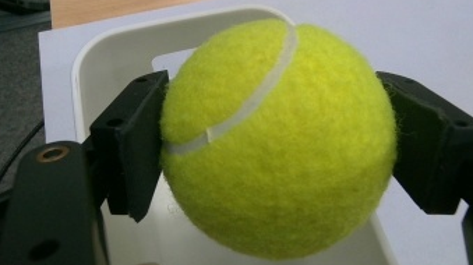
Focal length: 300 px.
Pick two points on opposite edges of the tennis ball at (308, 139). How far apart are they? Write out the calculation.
Physical size: about 6.6 cm
Opposite edges: (163, 139), (395, 139)
Size in pixels = 395 - 163 = 232 px
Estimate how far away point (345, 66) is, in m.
0.079
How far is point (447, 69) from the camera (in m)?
0.253
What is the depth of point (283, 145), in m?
0.071
